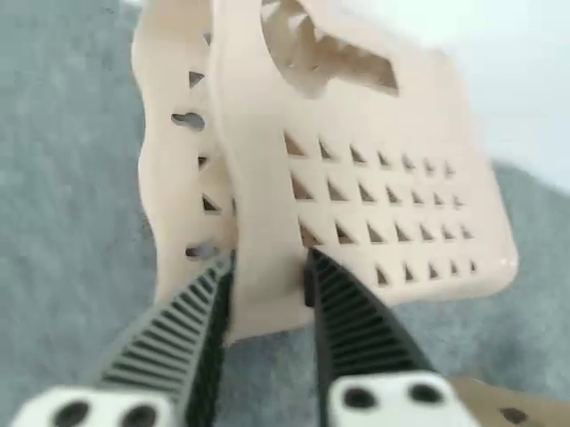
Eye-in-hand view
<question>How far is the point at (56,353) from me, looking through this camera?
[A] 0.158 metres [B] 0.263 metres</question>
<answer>A</answer>
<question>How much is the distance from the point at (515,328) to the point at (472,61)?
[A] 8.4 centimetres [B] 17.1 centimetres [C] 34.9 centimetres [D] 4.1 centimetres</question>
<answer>B</answer>
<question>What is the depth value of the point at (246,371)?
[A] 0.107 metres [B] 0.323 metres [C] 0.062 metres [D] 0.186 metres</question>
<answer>D</answer>
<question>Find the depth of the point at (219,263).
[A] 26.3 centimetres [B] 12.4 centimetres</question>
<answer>B</answer>
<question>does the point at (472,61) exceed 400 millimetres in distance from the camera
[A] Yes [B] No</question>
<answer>B</answer>
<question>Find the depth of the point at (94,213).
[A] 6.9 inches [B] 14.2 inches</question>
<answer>A</answer>
